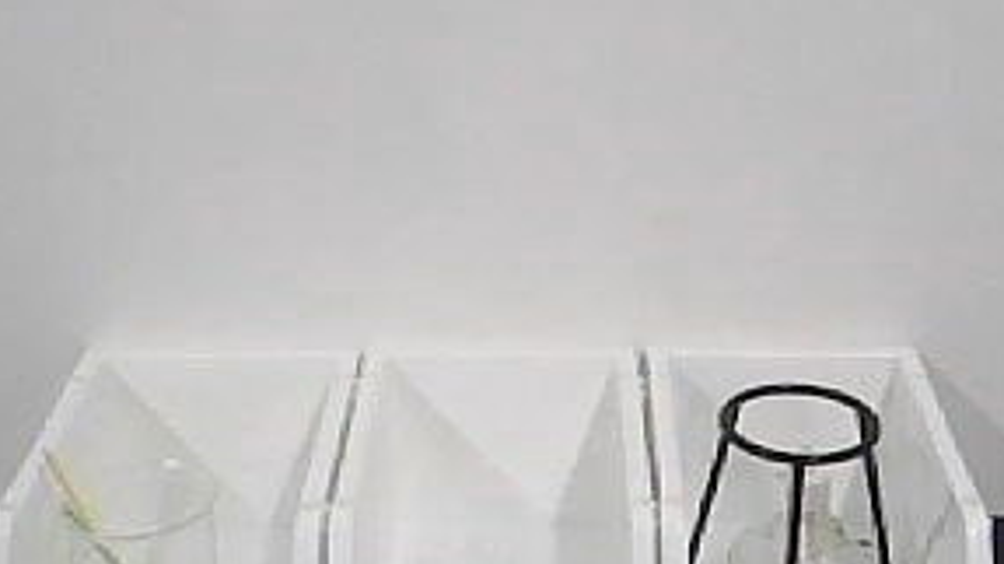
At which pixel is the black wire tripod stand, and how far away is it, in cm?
(732, 439), 98.1 cm
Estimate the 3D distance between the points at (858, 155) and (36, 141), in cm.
44.3
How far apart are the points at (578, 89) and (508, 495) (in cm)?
24.1
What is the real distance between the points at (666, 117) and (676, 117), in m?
0.006
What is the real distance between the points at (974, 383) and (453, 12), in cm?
36.2
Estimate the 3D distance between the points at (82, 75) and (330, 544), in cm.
29.7
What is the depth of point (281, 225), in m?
0.95
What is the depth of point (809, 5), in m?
0.90
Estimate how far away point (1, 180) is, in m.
0.94
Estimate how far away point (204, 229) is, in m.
0.94
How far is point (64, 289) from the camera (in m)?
0.96
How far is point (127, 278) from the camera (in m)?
0.95
